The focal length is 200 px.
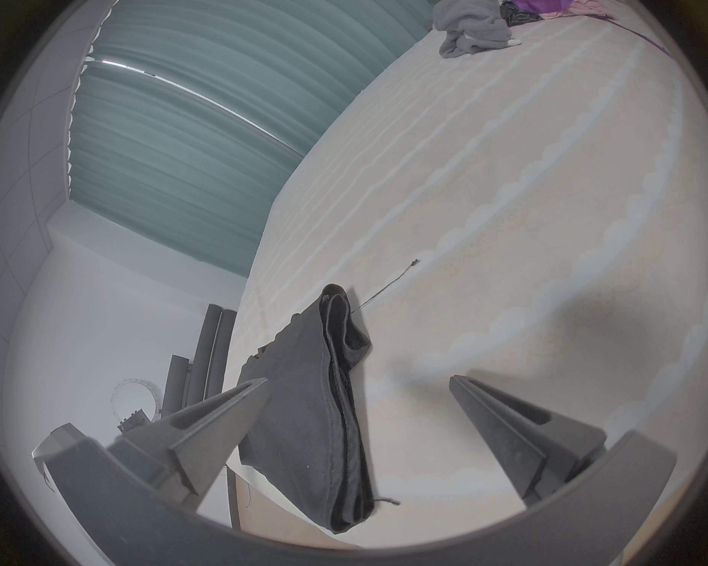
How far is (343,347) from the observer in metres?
0.165

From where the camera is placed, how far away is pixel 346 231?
0.273 m

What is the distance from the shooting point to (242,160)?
1.265 m

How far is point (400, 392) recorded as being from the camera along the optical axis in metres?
0.127

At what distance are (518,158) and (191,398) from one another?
2232 mm

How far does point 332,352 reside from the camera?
166 millimetres

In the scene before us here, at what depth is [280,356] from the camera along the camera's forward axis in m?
0.234

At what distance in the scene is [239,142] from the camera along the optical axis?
3.788 feet

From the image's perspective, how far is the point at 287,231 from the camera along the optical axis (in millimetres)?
539

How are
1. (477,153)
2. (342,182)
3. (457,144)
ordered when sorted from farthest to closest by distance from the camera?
(342,182) > (457,144) > (477,153)

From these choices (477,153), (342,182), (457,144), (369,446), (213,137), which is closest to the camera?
(369,446)

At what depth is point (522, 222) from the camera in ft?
0.331

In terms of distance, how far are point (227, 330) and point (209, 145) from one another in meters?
1.751

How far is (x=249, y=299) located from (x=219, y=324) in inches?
66.02

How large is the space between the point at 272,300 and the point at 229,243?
6.256 ft

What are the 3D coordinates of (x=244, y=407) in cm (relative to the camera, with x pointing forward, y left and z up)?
(6.8, 4.6, -5.3)

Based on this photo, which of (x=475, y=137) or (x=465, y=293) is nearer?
(x=465, y=293)

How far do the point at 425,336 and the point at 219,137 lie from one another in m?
1.808

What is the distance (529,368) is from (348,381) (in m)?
0.135

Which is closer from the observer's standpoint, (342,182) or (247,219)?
(342,182)

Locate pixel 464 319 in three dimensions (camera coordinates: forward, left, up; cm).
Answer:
(11.3, -7.0, -2.3)

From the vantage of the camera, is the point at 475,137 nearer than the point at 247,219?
Yes

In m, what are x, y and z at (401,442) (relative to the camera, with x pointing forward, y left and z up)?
(0.108, -0.032, -0.107)
